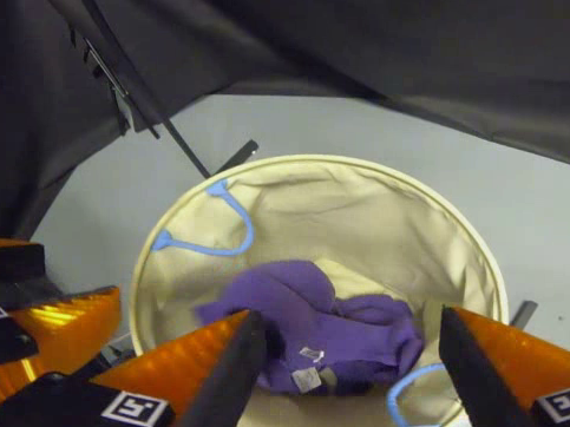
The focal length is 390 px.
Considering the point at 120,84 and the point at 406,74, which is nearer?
the point at 406,74

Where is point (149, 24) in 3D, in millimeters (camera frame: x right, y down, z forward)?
(-375, -527, 821)

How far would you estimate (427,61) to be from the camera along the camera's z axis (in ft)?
2.29

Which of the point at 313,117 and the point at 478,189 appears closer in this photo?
the point at 478,189

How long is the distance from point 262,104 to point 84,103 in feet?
2.06

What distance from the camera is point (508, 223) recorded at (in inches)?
36.19

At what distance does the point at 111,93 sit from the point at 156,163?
329mm

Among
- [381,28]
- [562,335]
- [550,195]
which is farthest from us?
[550,195]

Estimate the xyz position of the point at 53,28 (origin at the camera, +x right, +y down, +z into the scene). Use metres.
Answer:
(-0.684, -0.530, 0.798)

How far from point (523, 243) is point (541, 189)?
200 mm

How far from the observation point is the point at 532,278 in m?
0.85

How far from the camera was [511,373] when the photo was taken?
0.309ft

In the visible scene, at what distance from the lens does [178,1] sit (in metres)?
0.75

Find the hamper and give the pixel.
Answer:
(322, 184)

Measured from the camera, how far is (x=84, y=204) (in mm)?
1351

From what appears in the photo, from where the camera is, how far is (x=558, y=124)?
0.74m

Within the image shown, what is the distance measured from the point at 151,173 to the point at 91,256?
0.42 meters

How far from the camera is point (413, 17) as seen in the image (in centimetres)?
59.4
